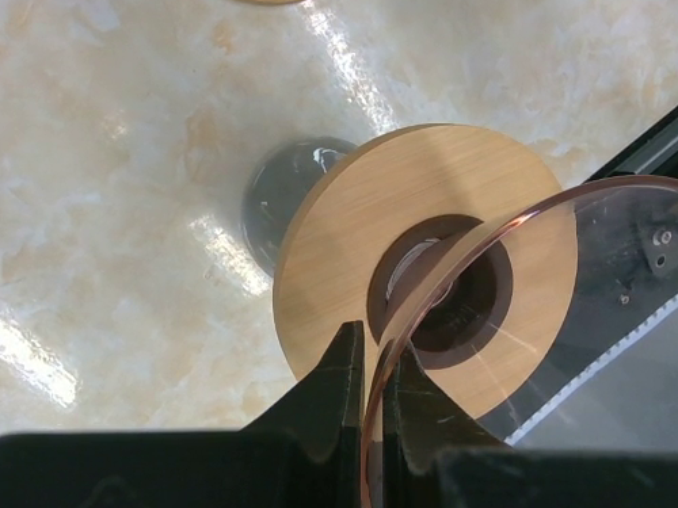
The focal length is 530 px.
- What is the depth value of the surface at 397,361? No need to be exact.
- Somewhere near 11 centimetres.
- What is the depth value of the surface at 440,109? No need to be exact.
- Somewhere near 32 centimetres.
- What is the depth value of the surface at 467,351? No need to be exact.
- Somewhere near 19 centimetres.
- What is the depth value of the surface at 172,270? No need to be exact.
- Somewhere near 30 centimetres.
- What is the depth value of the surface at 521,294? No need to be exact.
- Somewhere near 18 centimetres.
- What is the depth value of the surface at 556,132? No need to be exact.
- Somewhere near 35 centimetres.
